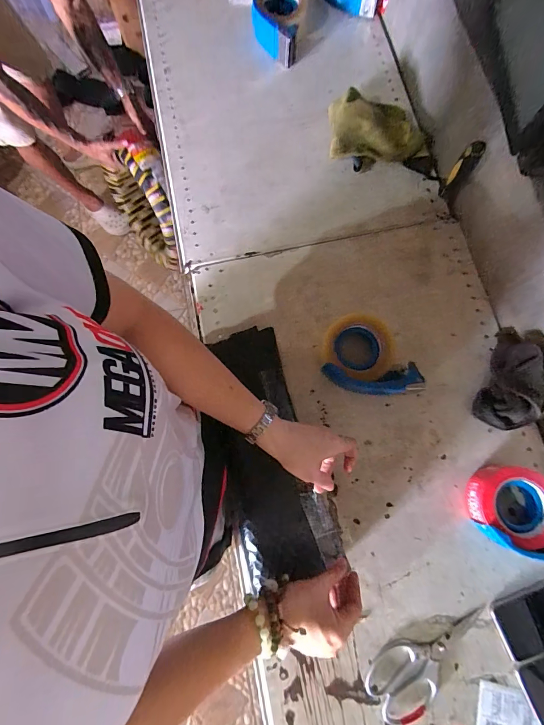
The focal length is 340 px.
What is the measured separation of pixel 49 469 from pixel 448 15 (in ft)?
3.026

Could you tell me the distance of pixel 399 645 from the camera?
19.86 inches

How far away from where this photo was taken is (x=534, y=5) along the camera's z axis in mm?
450

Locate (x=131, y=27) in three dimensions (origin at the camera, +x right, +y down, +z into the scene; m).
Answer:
(-0.634, -1.509, 1.539)

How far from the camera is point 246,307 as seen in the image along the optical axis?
2.060 ft

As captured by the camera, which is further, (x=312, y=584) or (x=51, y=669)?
(x=312, y=584)

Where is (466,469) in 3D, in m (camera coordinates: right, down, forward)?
(0.321, 0.177, 0.563)

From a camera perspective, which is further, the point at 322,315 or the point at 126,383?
the point at 322,315

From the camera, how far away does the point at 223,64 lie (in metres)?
0.741

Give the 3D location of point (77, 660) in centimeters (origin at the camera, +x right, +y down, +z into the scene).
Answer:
(-9.1, 14.0, 16.0)

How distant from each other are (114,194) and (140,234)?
17.8 cm

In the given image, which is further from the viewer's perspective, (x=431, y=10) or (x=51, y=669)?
(x=431, y=10)

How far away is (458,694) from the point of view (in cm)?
49.6

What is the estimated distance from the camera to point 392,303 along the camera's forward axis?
0.627 m

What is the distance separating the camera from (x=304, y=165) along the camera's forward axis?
0.696 metres

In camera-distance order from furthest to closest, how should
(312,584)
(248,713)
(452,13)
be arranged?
(248,713) → (452,13) → (312,584)

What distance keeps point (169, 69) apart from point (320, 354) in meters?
0.727

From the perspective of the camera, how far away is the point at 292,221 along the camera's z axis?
66.5cm

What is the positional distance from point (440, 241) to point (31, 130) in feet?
4.115

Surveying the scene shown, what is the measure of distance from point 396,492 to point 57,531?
520 millimetres

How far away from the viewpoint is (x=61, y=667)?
0.153m

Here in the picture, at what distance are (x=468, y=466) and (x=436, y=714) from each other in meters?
0.351

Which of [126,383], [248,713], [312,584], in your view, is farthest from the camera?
[248,713]
